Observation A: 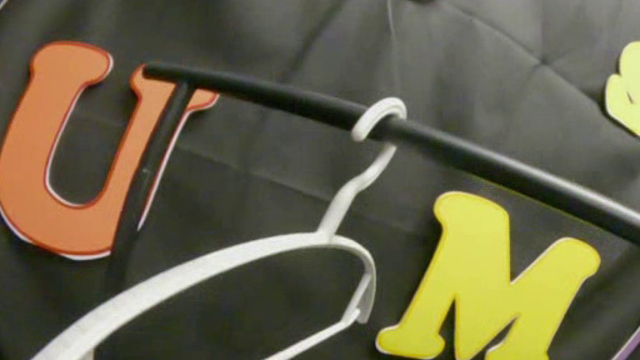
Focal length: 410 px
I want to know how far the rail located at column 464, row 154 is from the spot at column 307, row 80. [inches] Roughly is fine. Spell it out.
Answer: Fourteen inches.
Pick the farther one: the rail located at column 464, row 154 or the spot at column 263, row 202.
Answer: The spot at column 263, row 202.
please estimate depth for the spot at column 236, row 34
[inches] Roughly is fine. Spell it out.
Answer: Nineteen inches.
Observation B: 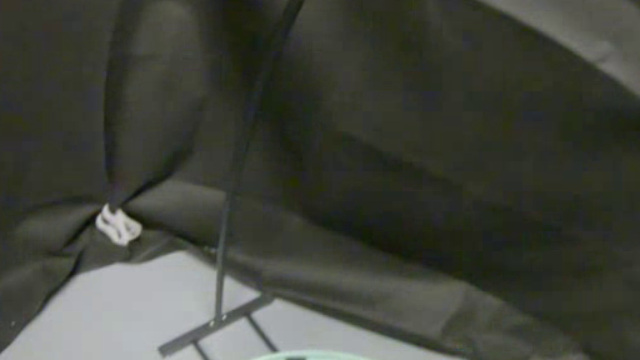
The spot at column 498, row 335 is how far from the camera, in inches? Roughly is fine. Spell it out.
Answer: Thirty-one inches.
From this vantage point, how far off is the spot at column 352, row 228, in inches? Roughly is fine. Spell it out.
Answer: Thirty-two inches.
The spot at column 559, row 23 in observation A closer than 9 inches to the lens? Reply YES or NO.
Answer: NO.
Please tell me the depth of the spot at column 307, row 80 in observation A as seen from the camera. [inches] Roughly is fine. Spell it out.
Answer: Twenty inches.
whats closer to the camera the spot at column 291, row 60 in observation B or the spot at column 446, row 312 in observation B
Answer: The spot at column 291, row 60 in observation B.
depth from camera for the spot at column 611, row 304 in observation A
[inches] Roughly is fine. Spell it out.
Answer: Twenty-one inches.
